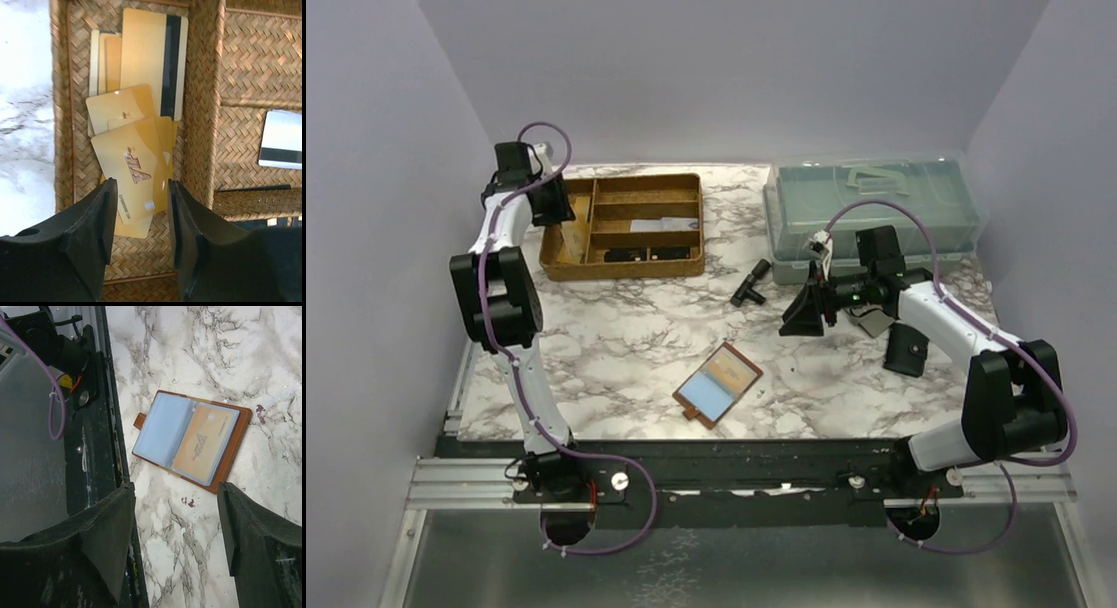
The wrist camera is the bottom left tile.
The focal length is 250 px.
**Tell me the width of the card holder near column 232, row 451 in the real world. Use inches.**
4.0 in

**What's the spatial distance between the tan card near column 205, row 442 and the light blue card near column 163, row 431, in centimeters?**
6.8 cm

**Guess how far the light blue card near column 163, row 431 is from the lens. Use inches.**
13.4 in

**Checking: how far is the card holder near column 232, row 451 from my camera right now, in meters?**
0.283 m

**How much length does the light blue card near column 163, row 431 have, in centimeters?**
9.5 cm

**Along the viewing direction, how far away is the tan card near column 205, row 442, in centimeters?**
30.2 cm

